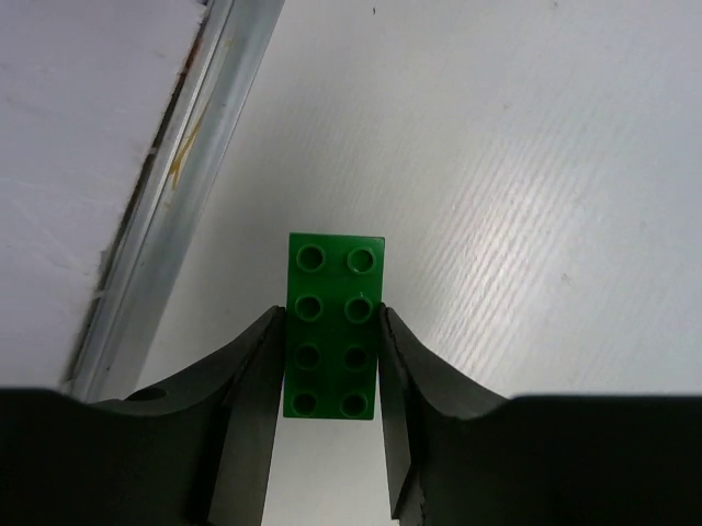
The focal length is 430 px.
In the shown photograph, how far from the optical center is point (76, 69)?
24.2 cm

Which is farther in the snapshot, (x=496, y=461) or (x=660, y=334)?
(x=660, y=334)

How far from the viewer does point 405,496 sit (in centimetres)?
7.9

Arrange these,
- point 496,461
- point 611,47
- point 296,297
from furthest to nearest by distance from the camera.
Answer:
point 611,47 > point 296,297 > point 496,461

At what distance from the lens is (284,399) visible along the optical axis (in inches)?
5.62

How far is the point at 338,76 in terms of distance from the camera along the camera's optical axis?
0.235m

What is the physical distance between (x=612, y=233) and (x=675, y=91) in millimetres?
78

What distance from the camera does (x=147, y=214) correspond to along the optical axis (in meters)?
0.252

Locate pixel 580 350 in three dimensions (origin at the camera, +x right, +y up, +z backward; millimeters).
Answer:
(128, -45, -239)

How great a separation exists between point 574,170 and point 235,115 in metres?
0.189

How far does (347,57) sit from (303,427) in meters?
0.214

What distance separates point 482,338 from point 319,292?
13.5 centimetres

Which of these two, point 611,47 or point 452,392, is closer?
point 452,392

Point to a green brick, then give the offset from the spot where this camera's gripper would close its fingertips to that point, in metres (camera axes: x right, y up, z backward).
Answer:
(332, 329), offset (0.000, -0.003, 0.007)

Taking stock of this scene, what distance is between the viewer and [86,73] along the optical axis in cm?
24.2

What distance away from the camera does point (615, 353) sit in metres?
0.237

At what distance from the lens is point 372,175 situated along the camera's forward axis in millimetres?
239

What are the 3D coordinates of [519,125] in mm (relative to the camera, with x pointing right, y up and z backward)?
(90, 77, -229)
